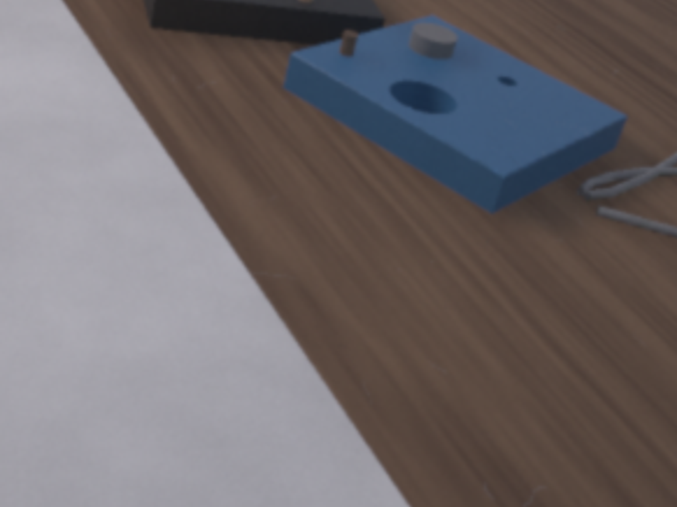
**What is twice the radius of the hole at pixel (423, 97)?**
~2.2 cm

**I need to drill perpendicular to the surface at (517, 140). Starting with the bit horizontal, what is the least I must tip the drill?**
~90°

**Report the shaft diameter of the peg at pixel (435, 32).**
~1.6 cm

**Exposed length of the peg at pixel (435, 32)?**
~0.6 cm

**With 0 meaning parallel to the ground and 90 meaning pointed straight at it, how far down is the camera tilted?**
~33°

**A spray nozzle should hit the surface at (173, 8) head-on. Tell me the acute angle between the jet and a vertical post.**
~90°

